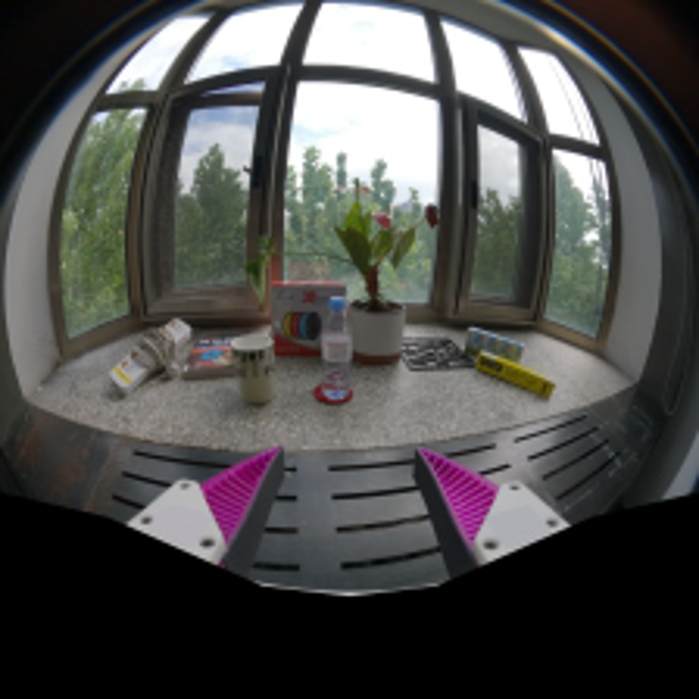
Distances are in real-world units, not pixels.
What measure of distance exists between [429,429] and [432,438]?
0.028 m

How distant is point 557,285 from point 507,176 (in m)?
0.639

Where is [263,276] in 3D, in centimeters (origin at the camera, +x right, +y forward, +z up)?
(-22.6, 67.5, 19.0)

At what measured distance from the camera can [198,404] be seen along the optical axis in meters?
0.530

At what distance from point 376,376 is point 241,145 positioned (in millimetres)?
988

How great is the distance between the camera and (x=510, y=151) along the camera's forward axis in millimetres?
871

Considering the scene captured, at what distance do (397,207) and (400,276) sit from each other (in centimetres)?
29.4

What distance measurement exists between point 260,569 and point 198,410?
37.8cm

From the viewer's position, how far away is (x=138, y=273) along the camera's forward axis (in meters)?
0.816

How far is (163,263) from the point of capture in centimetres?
89.1

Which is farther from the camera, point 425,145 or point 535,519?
point 425,145

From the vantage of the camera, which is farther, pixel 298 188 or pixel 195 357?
pixel 298 188

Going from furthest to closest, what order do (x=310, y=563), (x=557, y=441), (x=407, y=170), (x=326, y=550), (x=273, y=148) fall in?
1. (x=407, y=170)
2. (x=273, y=148)
3. (x=557, y=441)
4. (x=326, y=550)
5. (x=310, y=563)

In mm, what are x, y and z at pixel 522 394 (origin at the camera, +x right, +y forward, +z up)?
(473, 631, -126)

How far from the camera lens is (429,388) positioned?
0.657 metres

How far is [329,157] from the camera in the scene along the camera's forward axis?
87.6 centimetres

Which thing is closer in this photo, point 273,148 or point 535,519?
point 535,519

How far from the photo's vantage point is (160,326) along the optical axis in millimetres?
952

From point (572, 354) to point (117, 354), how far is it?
189.9cm

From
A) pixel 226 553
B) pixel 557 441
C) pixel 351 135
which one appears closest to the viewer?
pixel 226 553

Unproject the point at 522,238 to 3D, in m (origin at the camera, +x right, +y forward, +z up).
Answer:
(0.855, 1.068, 0.544)

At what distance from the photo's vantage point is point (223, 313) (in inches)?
37.85

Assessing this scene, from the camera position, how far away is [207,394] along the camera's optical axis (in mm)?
568
